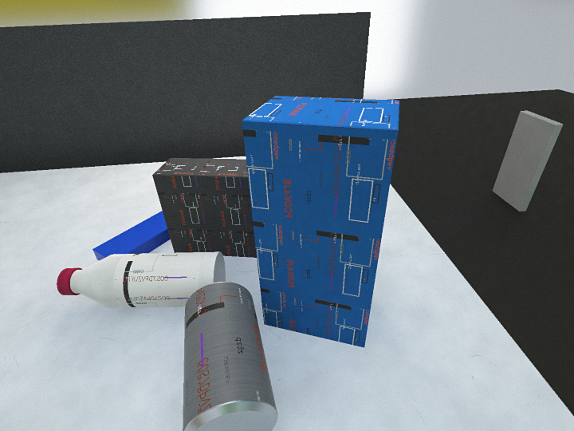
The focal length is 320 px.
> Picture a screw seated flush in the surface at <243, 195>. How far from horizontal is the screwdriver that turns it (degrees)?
0 degrees
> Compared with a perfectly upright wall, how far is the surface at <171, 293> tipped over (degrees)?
15 degrees
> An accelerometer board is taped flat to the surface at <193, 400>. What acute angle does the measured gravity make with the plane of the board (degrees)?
48 degrees
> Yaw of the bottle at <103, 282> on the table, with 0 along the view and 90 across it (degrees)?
88 degrees
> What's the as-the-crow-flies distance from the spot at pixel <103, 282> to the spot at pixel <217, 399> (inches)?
8 in
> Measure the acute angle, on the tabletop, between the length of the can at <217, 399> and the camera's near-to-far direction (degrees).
13 degrees
